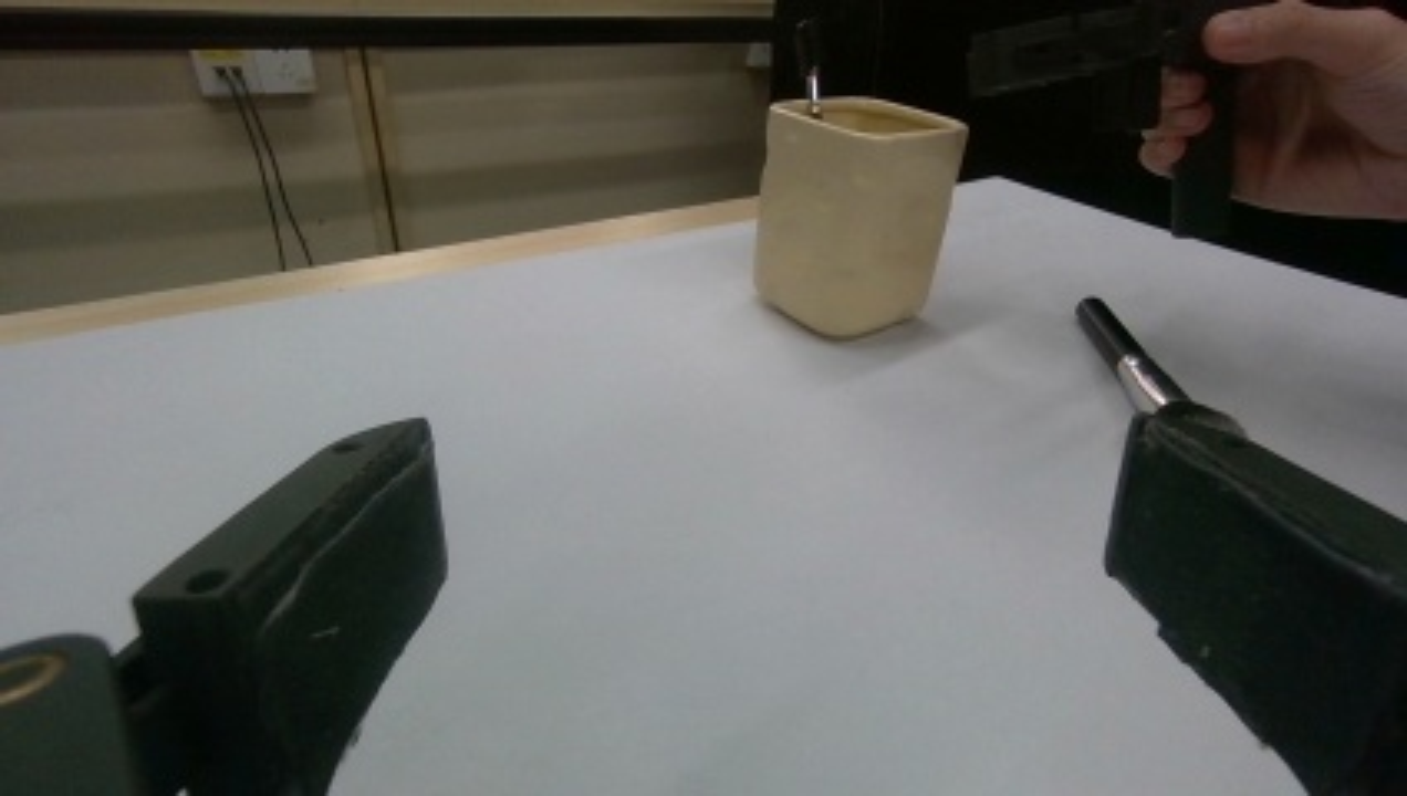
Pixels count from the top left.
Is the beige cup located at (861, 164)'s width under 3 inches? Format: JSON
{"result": false}
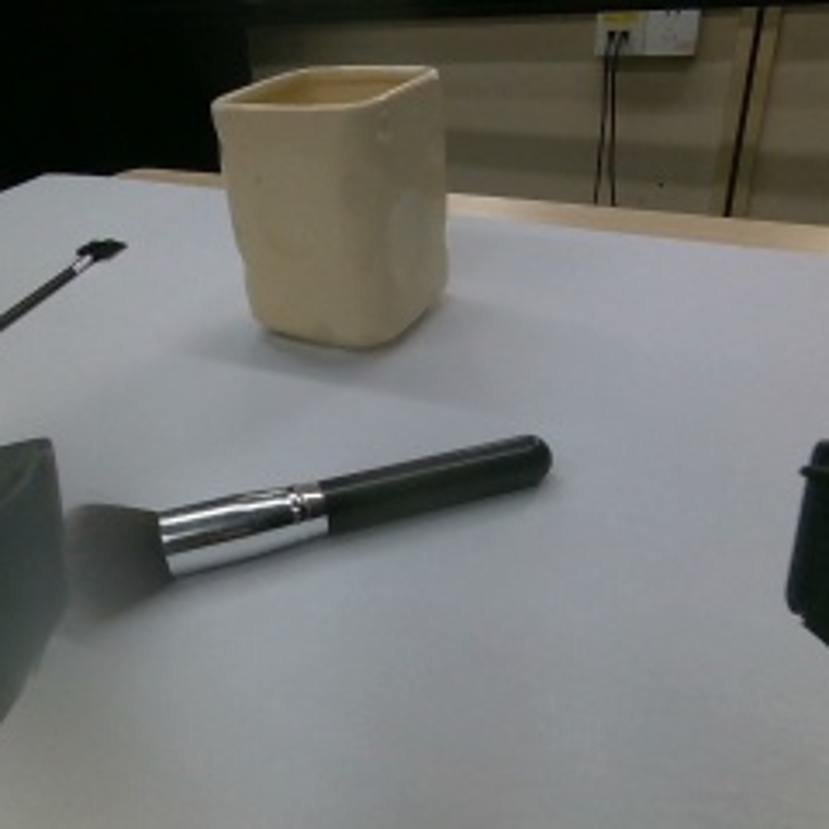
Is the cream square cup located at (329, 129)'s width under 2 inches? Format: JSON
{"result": false}
